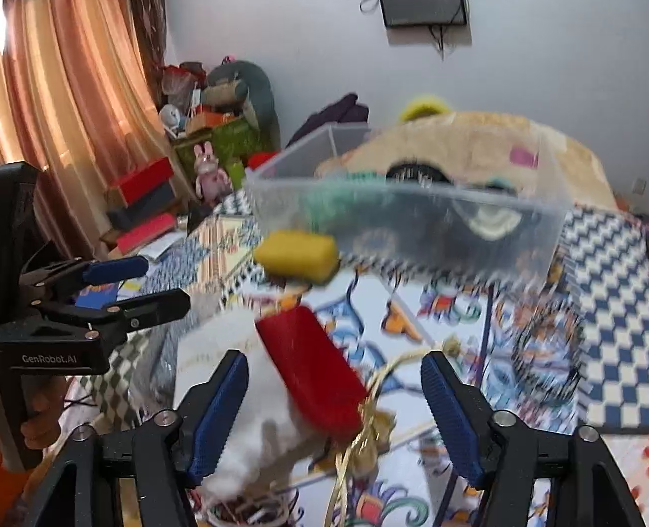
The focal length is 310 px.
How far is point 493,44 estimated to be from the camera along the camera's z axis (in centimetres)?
102.3

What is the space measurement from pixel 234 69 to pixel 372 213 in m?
1.85

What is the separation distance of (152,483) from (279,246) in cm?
20.8

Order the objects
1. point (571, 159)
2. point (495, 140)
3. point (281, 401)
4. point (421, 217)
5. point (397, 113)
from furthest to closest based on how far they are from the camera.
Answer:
point (397, 113)
point (571, 159)
point (495, 140)
point (421, 217)
point (281, 401)

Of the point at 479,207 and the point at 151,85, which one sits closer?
the point at 479,207

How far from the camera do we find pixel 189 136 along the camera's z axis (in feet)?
4.97

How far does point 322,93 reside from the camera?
1570mm

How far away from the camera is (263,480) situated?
123 millimetres

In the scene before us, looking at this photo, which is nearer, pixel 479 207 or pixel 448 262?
pixel 479 207

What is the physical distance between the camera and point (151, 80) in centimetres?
157.0

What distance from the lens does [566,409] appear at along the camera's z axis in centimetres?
11.8

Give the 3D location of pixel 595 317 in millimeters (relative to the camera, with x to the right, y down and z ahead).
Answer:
(188, 35, 152)

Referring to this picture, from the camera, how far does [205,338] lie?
16.8 centimetres

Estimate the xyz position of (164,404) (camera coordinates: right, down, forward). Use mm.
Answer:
(-102, 87, 163)

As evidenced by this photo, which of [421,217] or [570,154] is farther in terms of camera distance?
[570,154]

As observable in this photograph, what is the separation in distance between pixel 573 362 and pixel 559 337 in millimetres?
20

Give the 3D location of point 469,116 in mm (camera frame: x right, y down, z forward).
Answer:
(396, -412, 725)

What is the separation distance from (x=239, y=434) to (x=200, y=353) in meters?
0.05

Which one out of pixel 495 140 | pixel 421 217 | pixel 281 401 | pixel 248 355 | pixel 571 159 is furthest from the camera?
pixel 571 159

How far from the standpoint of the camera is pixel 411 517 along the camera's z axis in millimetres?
102

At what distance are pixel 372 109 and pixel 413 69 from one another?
12.92 inches

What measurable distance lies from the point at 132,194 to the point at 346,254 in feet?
3.47

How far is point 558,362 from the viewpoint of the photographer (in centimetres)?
14.0
